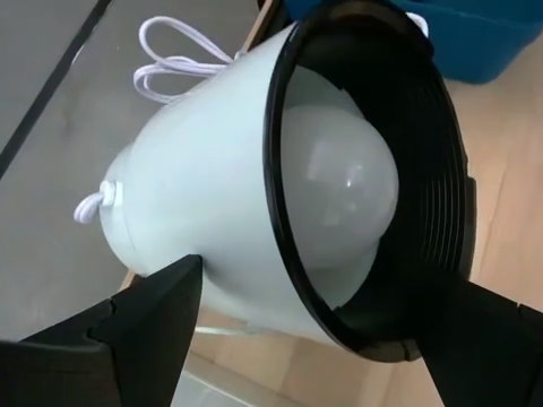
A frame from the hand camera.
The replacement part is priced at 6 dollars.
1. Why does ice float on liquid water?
Ice floats because it is less dense than liquid water.
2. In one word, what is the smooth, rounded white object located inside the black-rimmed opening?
Bulb
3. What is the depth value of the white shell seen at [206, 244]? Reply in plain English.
It's about 4.2 inches away.
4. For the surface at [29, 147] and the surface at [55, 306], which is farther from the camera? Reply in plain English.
The farther one is the surface at [29, 147].
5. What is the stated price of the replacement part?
6 dollars
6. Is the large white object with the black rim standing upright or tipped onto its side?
Tipped onto its side
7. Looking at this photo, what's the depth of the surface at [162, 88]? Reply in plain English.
Estimated at 56.6 inches.
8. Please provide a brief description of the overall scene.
A white lamp-like fixture with a black rim and a rounded white bulb inside lies between two black gripper fingers. A white cord is looped near its far end, and part of a blue plastic object is visible at the top. The surroundings include a grey surface and a light wood-coloured surface.
